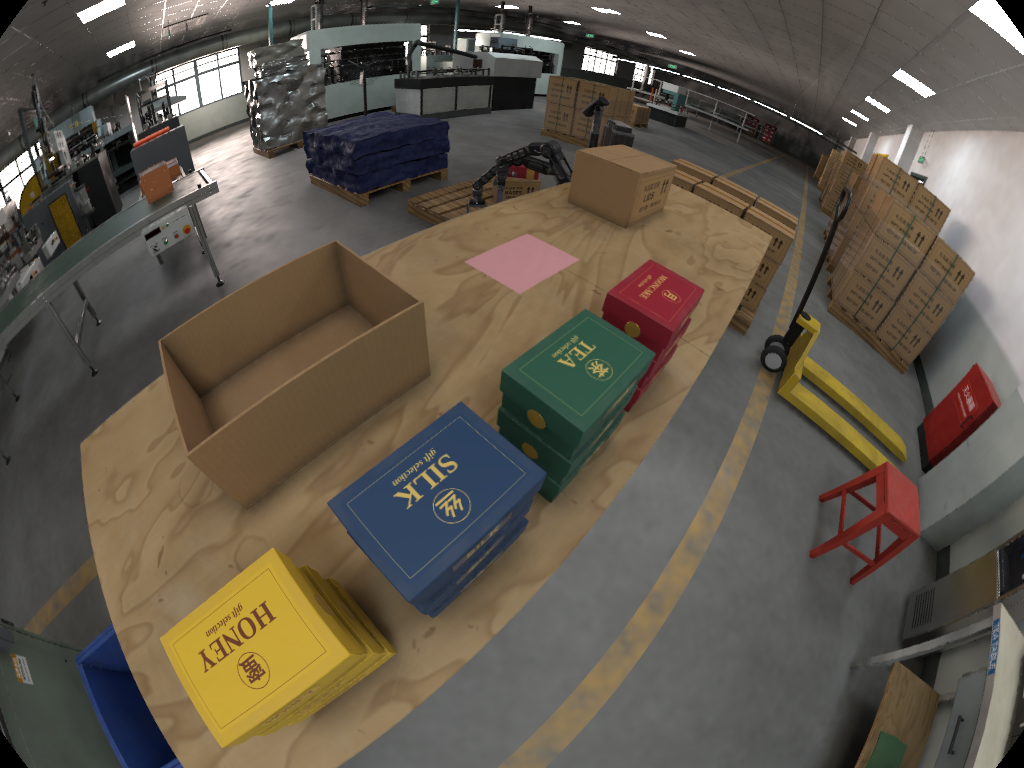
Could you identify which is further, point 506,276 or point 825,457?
point 825,457

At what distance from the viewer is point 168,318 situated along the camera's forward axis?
177.4cm

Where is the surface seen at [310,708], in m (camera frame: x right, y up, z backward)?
(-0.207, -0.333, -0.238)

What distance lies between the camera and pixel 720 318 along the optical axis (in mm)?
838

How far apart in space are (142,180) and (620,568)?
352.7 cm

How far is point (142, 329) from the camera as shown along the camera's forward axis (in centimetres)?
168.9

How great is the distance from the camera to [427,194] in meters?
2.732

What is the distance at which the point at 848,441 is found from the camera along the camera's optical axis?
1537 millimetres

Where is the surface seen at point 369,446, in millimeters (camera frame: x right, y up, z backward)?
(-215, -94, -530)

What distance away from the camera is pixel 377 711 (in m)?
0.296

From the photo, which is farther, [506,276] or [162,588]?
[506,276]

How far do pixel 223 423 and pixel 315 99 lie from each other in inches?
247.49

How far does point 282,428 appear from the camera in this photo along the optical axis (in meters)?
0.422

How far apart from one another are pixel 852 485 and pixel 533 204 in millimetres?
1848

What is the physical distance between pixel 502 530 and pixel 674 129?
12.577 m

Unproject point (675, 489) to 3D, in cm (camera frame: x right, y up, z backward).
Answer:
(67.6, -43.7, -139.8)

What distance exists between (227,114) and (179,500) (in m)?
13.970

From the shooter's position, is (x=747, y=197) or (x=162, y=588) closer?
(x=162, y=588)

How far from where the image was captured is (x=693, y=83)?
2217.4cm

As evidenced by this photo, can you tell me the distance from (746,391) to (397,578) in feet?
6.883

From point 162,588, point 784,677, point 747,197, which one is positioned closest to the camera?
point 162,588

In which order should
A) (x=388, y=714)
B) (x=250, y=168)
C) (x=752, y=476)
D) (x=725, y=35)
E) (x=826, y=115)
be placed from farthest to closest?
(x=826, y=115) > (x=725, y=35) > (x=250, y=168) > (x=752, y=476) > (x=388, y=714)

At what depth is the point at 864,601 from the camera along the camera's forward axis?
1.001m
